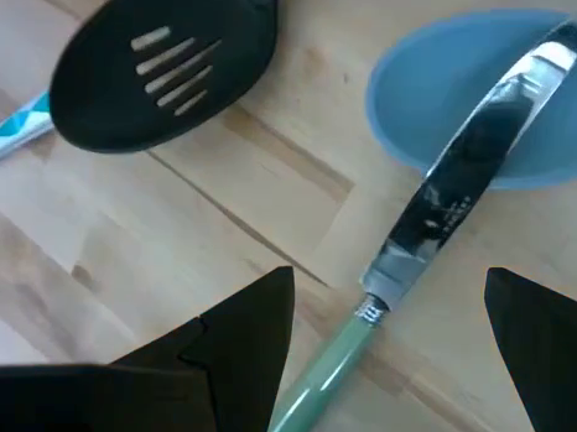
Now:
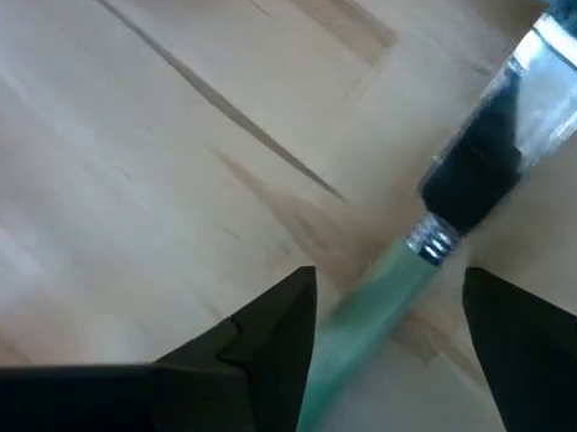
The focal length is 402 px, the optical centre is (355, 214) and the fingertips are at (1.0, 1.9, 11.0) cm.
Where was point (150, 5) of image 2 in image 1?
[203, 171]
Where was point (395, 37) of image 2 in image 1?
[353, 185]
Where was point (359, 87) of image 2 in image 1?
[332, 215]
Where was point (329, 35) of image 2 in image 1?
[313, 185]
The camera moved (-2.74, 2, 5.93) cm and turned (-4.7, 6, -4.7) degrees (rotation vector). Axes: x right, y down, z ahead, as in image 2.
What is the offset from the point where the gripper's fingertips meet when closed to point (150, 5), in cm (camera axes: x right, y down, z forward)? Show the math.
Match in image 1: (203, 171)
Lens distortion: small
With the camera's turn undone = (203, 171) rotated by (4.7, -6, 4.7) degrees = (156, 119)
Shift in y = 119 - 5 = 114 px
Pixels from centre = 119 - 214 = -95 px
Depth = (focal length * move down - pixels from centre * move ahead) / shift = (402 * 2 - (-95) * 5.93) / 114 = (804 - (-563.35)) / 114 = 1367.35 / 114 = 12.0 cm
Right of the camera = (x - centre x) * depth / focal length = (150 - 355) * 12.0 / 402 = -6.1 cm
Down from the camera = (y - centre y) * depth / focal length = (5 - 214) * 12.0 / 402 = -6.2 cm
Offset = (right, down, depth) - fingertips = (-6.1, -6.2, 12.0) - (1.0, 1.9, 11.0) = (-7.1, -8.1, 1.0) cm
Is that point where the fingertips would close? no
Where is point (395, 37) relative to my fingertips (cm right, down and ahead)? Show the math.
Match in image 1: (353, 185)
Lens distortion: small
With the camera's turn undone = (353, 185) rotated by (4.7, -6, 4.7) degrees = (314, 150)
Shift in y = 150 - 37 = 113 px
Pixels from centre = 150 - 214 = -64 px
Depth = (focal length * move down - pixels from centre * move ahead) / shift = (402 * 2 - (-64) * 5.93) / 113 = (804 - (-379.52)) / 113 = 1183.52 / 113 = 10.5 cm
Right of the camera = (x - centre x) * depth / focal length = (395 - 355) * 10.5 / 402 = 1.0 cm
Down from the camera = (y - centre y) * depth / focal length = (37 - 214) * 10.5 / 402 = -4.6 cm
Offset = (right, down, depth) - fingertips = (1.0, -4.6, 10.5) - (1.0, 1.9, 11.0) = (0.0, -6.5, -0.5) cm
Is that point where the fingertips would close? no
